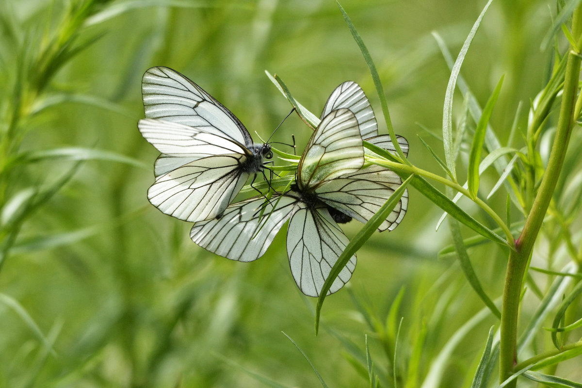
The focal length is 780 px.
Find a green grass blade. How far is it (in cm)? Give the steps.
Location: (360, 243)
Edge pixels: (315, 332), (411, 175)
Apparent size = sqrt((411 - 315)^2 + (332 - 175)^2) = 184 px
Real size ≈ 4.9 cm
Depth = focal length * real size / apparent size = 780 * 4.9 / 184 = 20.8 cm
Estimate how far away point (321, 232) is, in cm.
25.7
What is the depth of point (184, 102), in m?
0.276
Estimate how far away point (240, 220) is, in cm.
25.5
